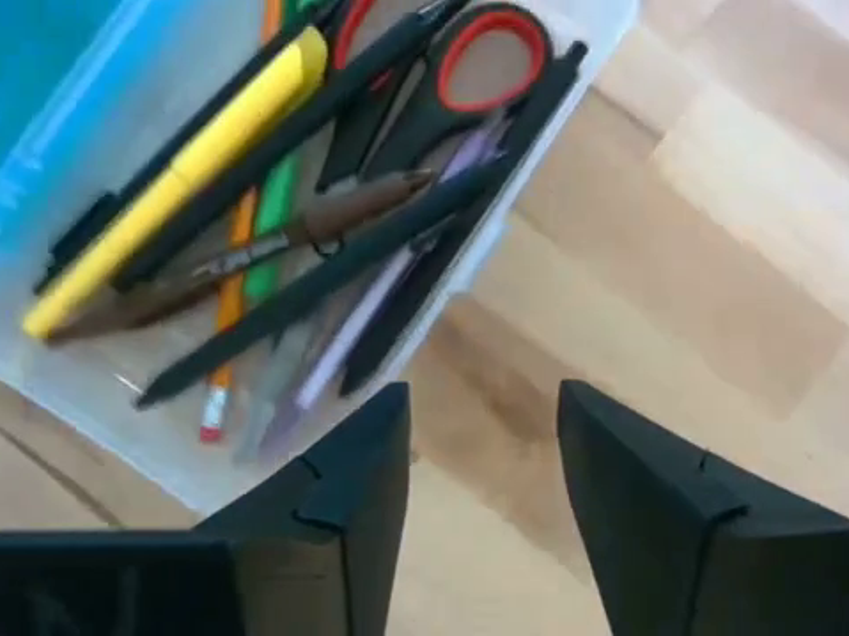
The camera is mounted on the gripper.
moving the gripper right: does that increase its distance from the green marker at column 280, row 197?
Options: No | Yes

Yes

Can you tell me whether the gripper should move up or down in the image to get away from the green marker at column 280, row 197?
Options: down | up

down

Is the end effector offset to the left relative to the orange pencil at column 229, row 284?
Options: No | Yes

No

